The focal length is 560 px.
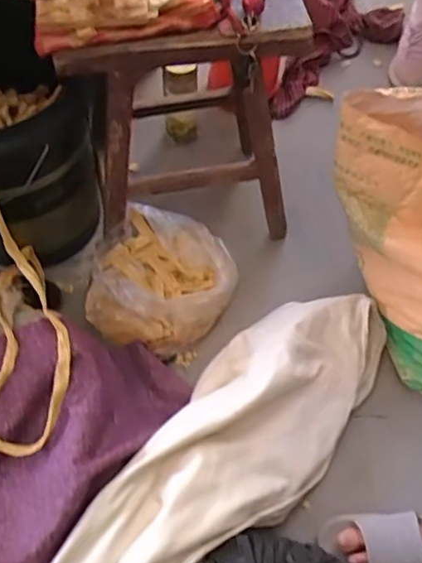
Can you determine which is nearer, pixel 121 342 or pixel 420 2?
pixel 121 342

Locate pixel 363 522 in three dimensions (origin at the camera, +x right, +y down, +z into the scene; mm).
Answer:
(232, 366, 836)

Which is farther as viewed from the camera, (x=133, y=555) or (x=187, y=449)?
(x=187, y=449)

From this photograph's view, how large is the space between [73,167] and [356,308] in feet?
1.752

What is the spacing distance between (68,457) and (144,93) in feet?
2.592

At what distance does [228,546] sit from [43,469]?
27.6 centimetres

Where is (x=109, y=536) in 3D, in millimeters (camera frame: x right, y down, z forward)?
(-139, 346, 745)

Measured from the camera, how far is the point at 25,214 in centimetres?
94.8

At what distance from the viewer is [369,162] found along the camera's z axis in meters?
0.877

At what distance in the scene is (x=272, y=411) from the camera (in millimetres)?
874

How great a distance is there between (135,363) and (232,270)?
0.785 ft

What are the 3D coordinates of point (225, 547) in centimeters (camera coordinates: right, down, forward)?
(2.0, 36.2, 74.5)

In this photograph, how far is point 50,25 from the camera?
76.5 centimetres

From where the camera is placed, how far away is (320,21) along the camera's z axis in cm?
140.3

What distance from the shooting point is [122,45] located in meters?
0.770

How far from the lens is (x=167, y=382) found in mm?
964

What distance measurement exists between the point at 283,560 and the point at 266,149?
64.0 cm

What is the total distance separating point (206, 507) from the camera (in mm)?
757

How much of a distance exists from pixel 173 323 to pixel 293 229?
352mm

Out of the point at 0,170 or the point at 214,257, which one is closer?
the point at 0,170

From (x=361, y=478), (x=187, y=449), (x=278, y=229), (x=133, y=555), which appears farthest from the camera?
(x=278, y=229)

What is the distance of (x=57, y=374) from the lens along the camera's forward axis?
80.0 cm

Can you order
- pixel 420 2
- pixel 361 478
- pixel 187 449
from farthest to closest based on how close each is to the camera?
pixel 420 2 > pixel 361 478 > pixel 187 449
